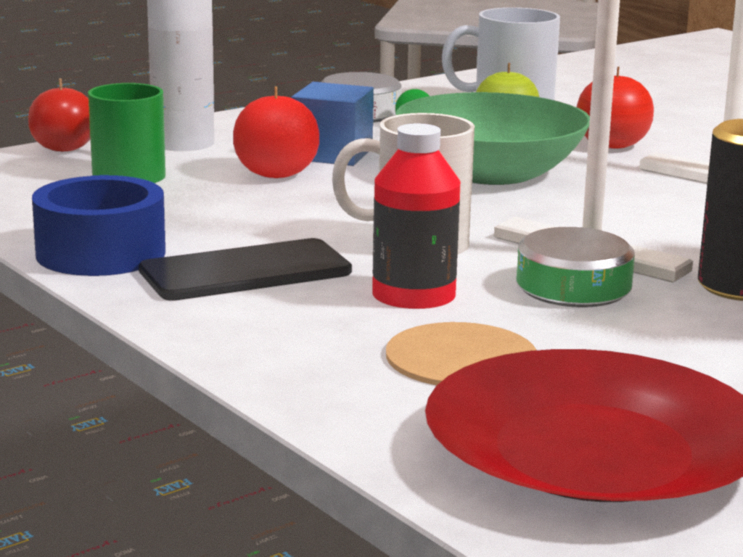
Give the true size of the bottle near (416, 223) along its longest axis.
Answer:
13.0 cm
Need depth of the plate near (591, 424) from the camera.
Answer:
90.5 cm
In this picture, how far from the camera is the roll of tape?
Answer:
111.9 cm
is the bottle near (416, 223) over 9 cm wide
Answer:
No
